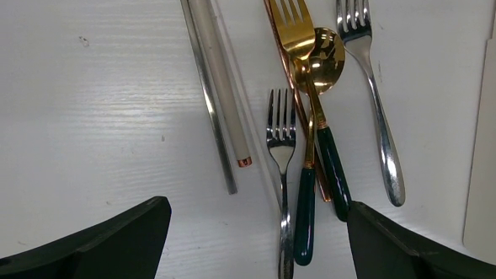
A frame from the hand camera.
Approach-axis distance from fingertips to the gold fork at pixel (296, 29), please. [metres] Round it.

Approximately 0.14 m

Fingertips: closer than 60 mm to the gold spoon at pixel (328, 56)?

No

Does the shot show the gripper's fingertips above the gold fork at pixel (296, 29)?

No

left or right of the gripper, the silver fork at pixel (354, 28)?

Right

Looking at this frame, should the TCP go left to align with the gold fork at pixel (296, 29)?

No

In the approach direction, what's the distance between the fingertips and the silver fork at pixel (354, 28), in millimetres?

Approximately 154 mm

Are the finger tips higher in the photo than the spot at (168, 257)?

Yes

